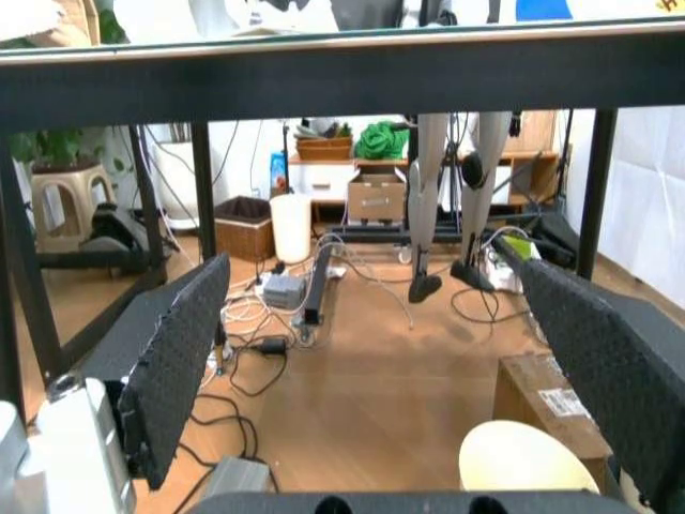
camera depth of the spot at pixel column 504, row 259:
5.8 ft.
the spot at pixel column 650, row 183 camera range:
5.2 ft.
depth to the spot at pixel column 535, row 336:
4.6 ft.
the spot at pixel column 43, row 341 camera depth:
3.8 ft.
est. distance the spot at pixel column 650, row 183 to the spot at pixel column 437, row 329:
3.7 ft.
the spot at pixel column 56, row 240 camera range:
6.6 ft.
depth reading for the spot at pixel column 437, row 329:
4.9 ft.
measured distance the spot at pixel column 535, row 336 to the spot at pixel column 504, row 259:
1.4 ft.
